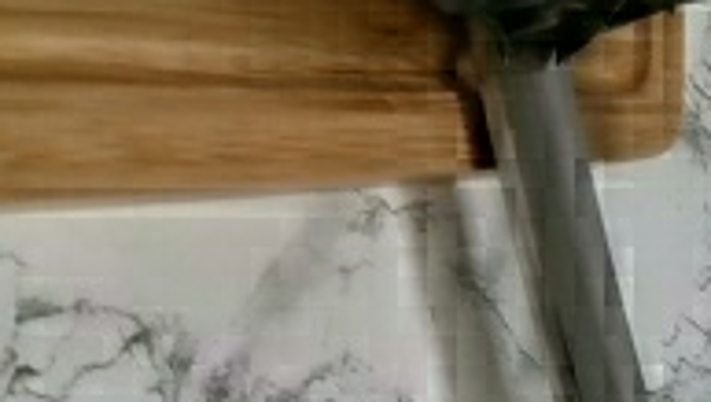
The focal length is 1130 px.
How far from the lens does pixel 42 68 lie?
14.5 cm

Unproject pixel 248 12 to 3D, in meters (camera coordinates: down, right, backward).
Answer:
(-0.028, -0.016, -0.171)

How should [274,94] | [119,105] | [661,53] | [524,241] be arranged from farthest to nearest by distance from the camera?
[661,53] > [524,241] > [274,94] > [119,105]

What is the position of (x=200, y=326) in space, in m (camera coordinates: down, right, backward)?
(0.020, -0.025, -0.181)

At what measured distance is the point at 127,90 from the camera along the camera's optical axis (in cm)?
15.3

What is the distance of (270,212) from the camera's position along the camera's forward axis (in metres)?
0.20

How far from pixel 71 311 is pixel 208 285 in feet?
0.08

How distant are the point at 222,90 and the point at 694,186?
18.0 centimetres

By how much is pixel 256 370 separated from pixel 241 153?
0.04m

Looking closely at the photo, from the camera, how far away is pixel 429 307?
0.22 meters

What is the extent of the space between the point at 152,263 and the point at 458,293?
2.96 inches

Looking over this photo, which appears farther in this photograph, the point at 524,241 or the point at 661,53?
the point at 661,53

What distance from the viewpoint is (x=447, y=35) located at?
0.20 metres

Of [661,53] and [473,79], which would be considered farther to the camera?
[661,53]

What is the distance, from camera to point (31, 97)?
5.63 inches

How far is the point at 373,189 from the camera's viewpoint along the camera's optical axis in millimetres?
215

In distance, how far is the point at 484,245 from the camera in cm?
23.7

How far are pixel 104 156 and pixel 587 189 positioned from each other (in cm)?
8.9

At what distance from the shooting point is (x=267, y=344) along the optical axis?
19.1 centimetres

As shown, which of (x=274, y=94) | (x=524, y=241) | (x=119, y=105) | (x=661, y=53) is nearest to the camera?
(x=119, y=105)

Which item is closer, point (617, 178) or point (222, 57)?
point (222, 57)

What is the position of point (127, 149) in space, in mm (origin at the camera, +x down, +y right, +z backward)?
(-7, -31, -152)
